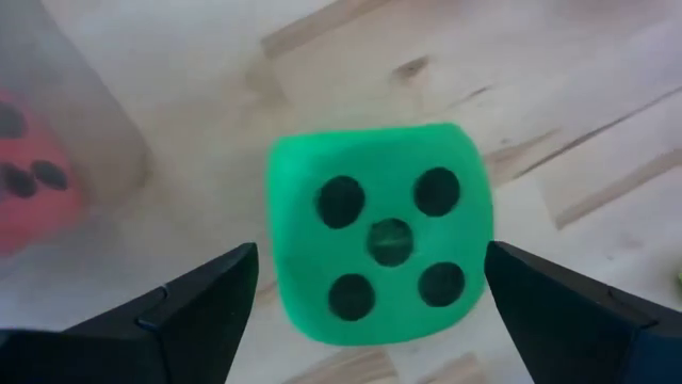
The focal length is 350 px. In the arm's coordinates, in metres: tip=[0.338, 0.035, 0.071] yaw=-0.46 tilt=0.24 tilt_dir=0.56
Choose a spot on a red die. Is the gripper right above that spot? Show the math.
Red die: at (41, 197)
Where the gripper would land: (343, 206)
Error right in the picture ~ -0.130 m
Error up in the picture ~ 0.015 m
Picture right, in the arm's axes = (cos(yaw), sin(yaw)) = (cos(-0.46), sin(-0.46)) = (0.896, -0.444)
Picture up, in the arm's axes = (-sin(yaw), cos(yaw)) = (0.444, 0.896)
Move = error right * picture right + error up * picture up = -0.130 * (0.896, -0.444) + 0.015 * (0.444, 0.896) = (-0.110, 0.071) m
Goal = tip + move = (0.338, 0.035) + (-0.110, 0.071) = (0.228, 0.106) m
Distance to move = sqrt((-0.110)**2 + 0.071**2) = 0.131 m
Lined up (within 0.02 m)? 0.131 >= 0.02, so no
